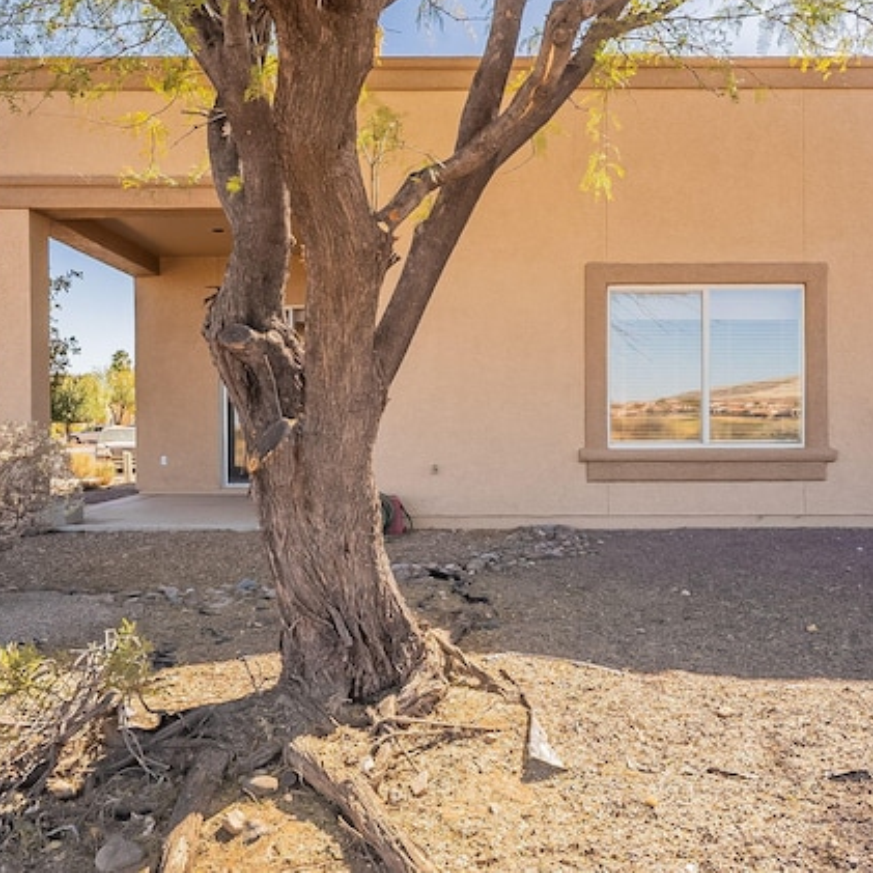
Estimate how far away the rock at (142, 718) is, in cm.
374.2
